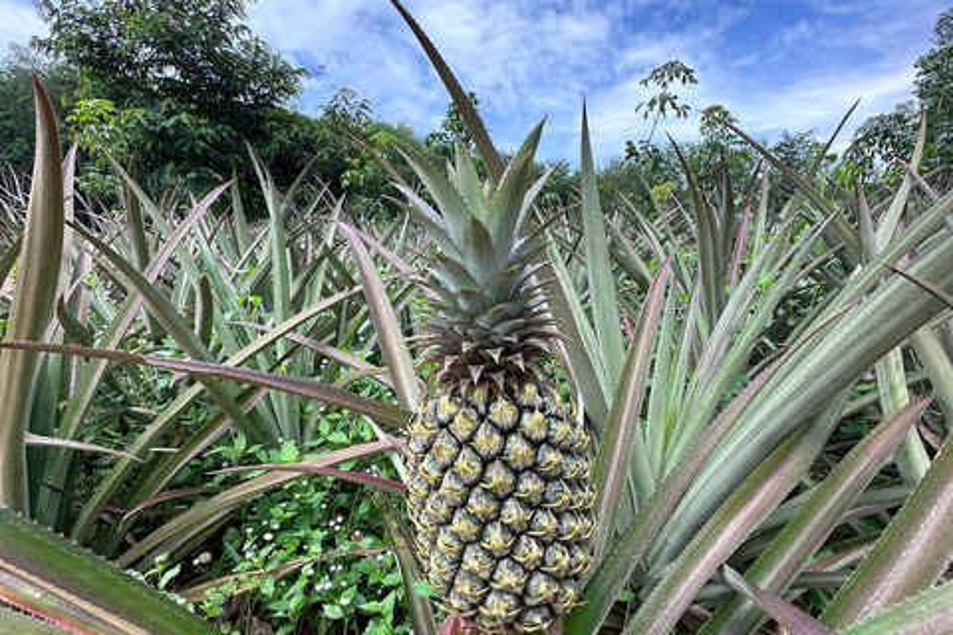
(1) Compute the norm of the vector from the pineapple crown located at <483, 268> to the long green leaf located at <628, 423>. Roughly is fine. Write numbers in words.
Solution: Seventeen centimetres.
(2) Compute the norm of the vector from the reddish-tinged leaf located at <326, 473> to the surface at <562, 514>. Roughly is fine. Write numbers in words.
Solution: Eighteen centimetres.
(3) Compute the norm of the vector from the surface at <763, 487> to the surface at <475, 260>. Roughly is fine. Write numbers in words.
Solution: Twenty-five centimetres.
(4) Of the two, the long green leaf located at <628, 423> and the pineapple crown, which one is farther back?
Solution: The long green leaf.
